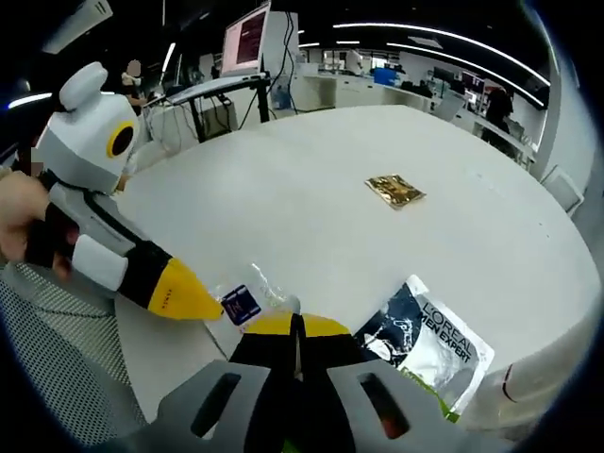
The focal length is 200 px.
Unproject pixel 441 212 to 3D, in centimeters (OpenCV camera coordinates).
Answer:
(17.9, -1.9, 20.6)

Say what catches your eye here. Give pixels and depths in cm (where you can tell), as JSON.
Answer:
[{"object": "mesh chair", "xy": [58, 377]}, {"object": "dark blue label", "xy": [242, 304], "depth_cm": 14.0}, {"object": "monitor", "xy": [247, 38]}]

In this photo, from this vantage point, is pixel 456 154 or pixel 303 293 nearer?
pixel 303 293

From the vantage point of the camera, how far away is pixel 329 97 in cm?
283.9

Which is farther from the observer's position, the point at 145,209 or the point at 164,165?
the point at 164,165

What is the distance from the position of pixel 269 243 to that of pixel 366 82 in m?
2.677

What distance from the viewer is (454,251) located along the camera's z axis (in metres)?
0.164

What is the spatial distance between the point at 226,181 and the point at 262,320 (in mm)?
222

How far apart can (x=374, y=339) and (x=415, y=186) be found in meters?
0.221

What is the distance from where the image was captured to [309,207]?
0.218 metres

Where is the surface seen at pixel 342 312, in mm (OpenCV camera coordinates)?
(31, 62, 134)

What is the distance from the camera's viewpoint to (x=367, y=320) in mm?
128

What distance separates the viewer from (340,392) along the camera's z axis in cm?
4.3

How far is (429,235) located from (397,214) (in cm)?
4.4

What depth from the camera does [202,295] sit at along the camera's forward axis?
0.105 metres

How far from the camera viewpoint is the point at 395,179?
257 mm

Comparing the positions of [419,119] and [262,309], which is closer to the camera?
[262,309]

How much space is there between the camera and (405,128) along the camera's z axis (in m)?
0.452
